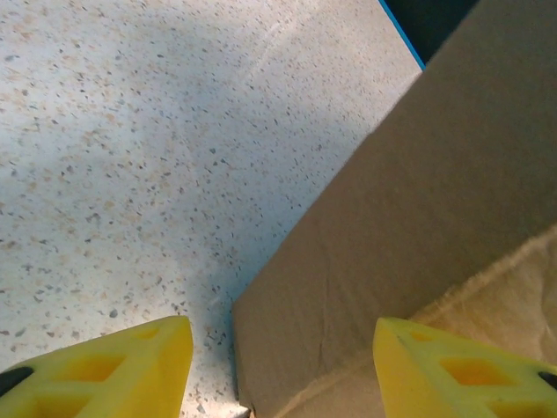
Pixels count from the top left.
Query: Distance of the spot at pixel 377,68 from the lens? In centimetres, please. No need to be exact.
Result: 45 centimetres.
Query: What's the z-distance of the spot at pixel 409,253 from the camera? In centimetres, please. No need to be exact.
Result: 9 centimetres.
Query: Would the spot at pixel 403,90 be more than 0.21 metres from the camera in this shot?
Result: Yes.
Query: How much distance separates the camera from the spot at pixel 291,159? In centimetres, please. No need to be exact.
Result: 26 centimetres.
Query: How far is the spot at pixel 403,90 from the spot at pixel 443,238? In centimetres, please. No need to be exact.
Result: 45 centimetres.
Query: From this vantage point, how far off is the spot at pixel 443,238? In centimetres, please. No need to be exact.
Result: 8 centimetres.
